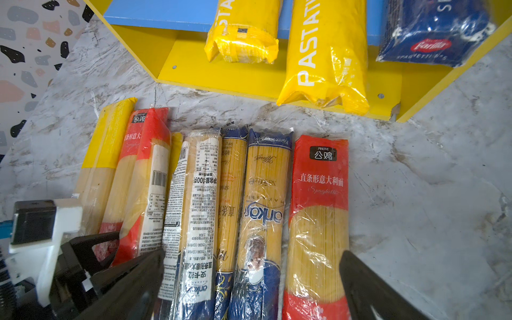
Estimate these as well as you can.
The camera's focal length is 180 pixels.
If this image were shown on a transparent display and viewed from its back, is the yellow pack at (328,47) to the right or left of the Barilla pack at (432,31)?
right

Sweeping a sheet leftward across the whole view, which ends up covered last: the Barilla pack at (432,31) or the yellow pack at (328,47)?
the yellow pack

